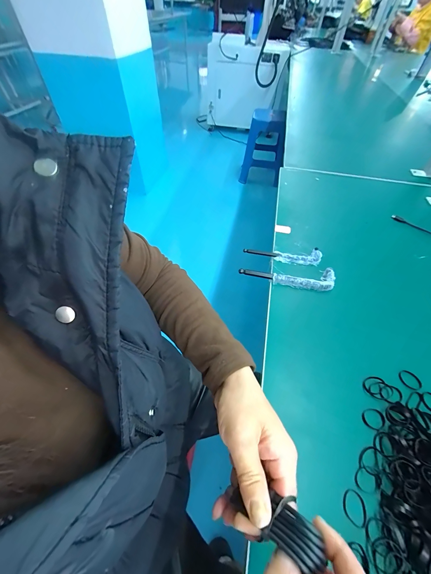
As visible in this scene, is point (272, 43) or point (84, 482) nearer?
point (84, 482)

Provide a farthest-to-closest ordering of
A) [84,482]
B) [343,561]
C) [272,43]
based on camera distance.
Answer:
[272,43] → [343,561] → [84,482]

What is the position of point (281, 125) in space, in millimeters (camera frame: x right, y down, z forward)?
(464, -1134, 1633)

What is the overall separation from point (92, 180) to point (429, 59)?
290.1 cm

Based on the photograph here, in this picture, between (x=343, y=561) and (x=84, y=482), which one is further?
(x=343, y=561)

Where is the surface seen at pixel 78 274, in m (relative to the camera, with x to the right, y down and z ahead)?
(-0.069, -0.007, 0.117)

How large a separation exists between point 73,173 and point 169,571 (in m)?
0.508

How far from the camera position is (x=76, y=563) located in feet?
0.429

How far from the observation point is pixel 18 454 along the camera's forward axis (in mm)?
130

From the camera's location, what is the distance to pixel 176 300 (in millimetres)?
300

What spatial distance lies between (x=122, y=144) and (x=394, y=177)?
2.848 feet

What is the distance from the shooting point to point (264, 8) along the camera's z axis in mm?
1886

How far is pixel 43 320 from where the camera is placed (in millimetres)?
135

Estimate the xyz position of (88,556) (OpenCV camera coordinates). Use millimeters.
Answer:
(-75, 158, 137)

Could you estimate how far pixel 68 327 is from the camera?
13.9cm

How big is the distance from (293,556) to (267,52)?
9.435 ft

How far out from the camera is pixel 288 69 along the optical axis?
76.63 inches

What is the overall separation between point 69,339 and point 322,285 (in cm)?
39.9

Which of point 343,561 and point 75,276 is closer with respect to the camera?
point 75,276

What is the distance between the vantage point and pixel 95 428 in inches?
6.76

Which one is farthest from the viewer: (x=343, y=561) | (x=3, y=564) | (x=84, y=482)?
(x=343, y=561)

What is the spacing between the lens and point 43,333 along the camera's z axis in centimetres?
13.6
